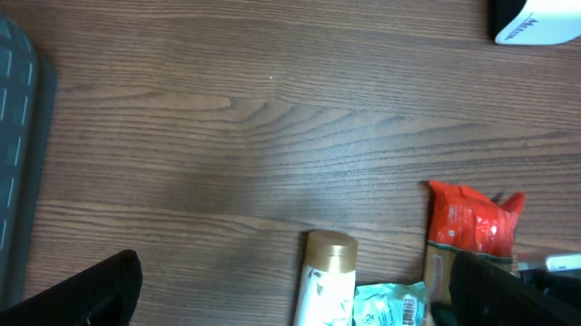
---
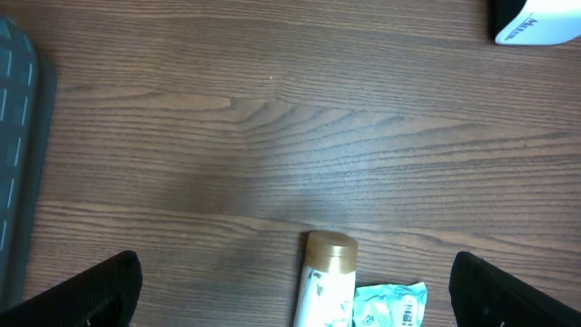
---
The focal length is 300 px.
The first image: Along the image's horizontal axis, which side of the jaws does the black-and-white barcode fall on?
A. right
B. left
A
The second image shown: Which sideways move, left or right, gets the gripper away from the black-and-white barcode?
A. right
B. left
B
